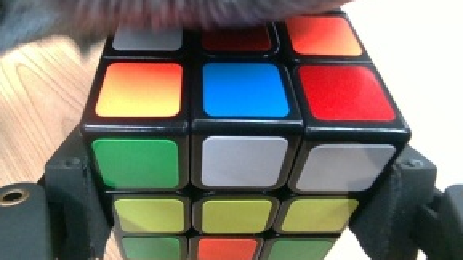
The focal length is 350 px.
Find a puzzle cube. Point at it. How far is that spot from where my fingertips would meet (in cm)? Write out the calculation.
Where the fingertips would meet: at (222, 127), depth ≈ 11.2 cm
Puzzle cube: at (244, 146), depth ≈ 6.8 cm
Ahead = object depth − fingertip depth = 6.8 − 11.2 = -4.4 cm
Right of the fingertips ≈ 0.1 cm
Down from the fingertips ≈ 0.1 cm
Straight-line distance = √(ahead² + right² + down²) = √((-4.4)² + 0.1² + 0.1²) = 4.4 cm
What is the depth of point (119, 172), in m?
0.07
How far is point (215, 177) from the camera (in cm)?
7.4
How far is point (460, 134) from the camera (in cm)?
20.0
